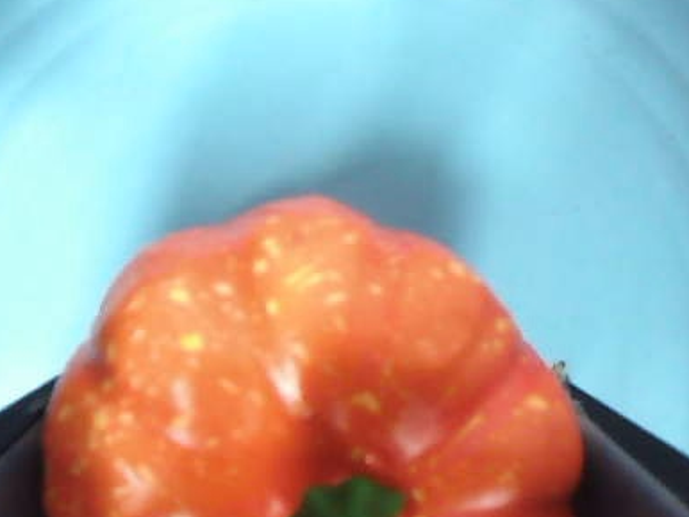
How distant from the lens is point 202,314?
9.8cm

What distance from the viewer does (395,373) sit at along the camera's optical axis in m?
0.097

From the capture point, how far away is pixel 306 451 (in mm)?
96

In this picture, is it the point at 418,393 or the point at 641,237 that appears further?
the point at 641,237

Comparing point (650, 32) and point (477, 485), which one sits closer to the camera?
point (477, 485)

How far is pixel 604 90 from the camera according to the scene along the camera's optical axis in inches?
6.30

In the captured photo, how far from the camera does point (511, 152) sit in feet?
0.534

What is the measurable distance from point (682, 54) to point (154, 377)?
0.117 m

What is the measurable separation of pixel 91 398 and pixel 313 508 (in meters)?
0.030

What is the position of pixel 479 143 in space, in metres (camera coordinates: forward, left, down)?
(0.163, -0.027, -0.023)

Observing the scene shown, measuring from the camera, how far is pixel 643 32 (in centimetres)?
15.5

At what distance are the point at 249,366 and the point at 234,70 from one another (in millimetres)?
82

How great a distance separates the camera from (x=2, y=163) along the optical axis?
0.155 metres

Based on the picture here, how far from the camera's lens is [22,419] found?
0.356ft

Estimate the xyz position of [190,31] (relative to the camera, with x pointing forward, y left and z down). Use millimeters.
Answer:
(158, 31, -45)

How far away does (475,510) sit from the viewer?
0.097 metres

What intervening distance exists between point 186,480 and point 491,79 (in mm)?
104

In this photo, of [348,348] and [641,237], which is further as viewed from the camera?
[641,237]

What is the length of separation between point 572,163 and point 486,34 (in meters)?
0.031

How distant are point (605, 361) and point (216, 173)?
0.284 feet

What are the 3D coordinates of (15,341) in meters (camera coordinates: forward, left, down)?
(0.160, 0.066, 0.017)
